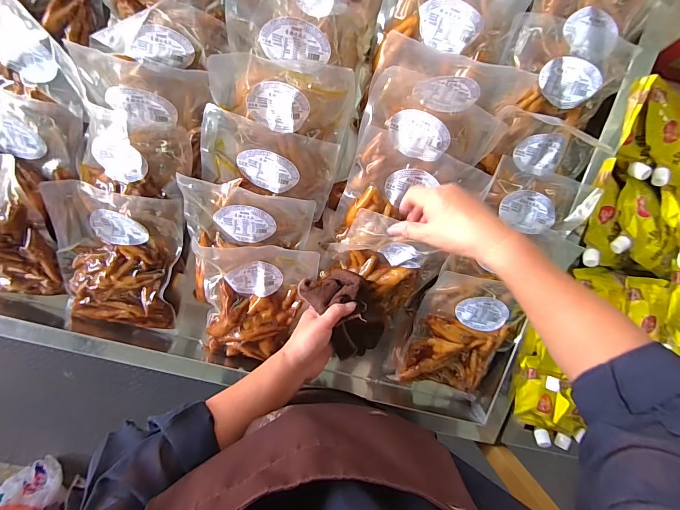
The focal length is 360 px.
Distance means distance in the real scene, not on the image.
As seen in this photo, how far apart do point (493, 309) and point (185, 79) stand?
1.739 feet

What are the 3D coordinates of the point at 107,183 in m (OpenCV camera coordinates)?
(-0.307, -0.094, 0.480)

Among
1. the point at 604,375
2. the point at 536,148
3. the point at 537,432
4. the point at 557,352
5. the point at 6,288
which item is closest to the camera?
the point at 604,375

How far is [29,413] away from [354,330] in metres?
1.705

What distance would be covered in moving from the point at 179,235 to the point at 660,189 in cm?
76.2

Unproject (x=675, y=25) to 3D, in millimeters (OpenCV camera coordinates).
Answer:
(583, -398, 638)

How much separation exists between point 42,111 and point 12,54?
0.256ft

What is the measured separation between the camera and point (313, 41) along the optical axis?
43.4 centimetres

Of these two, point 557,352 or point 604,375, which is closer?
point 604,375

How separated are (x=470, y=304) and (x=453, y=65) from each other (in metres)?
0.334

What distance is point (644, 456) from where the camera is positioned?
0.884 ft

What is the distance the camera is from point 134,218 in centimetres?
49.7

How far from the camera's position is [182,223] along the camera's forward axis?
522 mm

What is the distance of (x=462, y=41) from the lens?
43.9 cm

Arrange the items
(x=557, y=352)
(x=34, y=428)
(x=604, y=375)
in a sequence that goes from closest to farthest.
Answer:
(x=604, y=375), (x=557, y=352), (x=34, y=428)

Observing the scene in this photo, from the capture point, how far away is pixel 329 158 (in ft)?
1.596

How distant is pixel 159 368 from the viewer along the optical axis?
0.563 meters

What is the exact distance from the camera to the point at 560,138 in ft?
1.607

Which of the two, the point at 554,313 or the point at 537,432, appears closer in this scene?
the point at 554,313

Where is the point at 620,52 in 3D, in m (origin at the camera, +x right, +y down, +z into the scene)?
(0.366, -0.265, 0.480)

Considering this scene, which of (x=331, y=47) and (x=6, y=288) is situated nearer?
(x=331, y=47)

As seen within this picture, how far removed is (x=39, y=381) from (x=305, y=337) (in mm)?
1642

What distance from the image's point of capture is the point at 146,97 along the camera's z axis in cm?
43.7
